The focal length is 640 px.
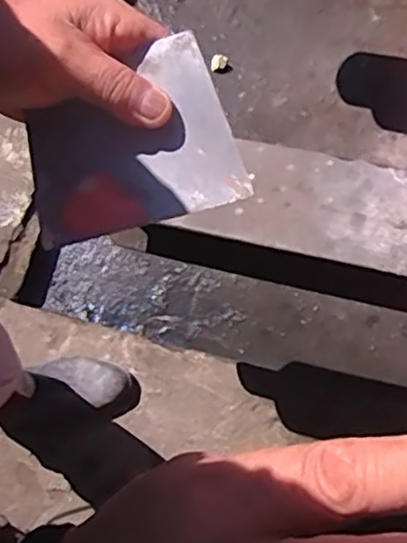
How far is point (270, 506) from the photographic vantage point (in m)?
0.172

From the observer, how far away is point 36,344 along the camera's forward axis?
1.157 metres

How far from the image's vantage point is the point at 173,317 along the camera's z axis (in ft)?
4.052

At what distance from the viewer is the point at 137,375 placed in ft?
3.653

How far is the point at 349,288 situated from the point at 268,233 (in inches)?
5.10

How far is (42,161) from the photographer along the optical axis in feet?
1.152

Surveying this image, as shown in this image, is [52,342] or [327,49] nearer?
[52,342]

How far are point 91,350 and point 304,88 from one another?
2.267ft

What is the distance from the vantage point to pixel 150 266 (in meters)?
1.279

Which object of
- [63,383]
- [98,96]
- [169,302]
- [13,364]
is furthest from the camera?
[169,302]

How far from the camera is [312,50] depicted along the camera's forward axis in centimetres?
135.6

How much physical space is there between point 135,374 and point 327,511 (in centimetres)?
96.7

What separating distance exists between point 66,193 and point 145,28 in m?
0.096

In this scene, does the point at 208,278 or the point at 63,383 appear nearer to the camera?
the point at 63,383

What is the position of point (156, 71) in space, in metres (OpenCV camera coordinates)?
(-0.024, -0.102, 0.327)

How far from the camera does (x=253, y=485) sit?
0.176 m

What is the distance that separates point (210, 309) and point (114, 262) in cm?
22.3

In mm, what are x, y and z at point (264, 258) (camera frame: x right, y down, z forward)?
(73, -15, 763)

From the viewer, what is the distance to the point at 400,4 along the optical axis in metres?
1.369

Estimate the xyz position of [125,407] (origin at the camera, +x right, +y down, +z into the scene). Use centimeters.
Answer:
(-13.5, 23.6, 111.0)

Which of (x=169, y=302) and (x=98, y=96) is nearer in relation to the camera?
(x=98, y=96)

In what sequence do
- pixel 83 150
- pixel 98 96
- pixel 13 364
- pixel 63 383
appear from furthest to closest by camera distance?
pixel 63 383 → pixel 13 364 → pixel 83 150 → pixel 98 96

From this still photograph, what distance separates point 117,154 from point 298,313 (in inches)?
35.90
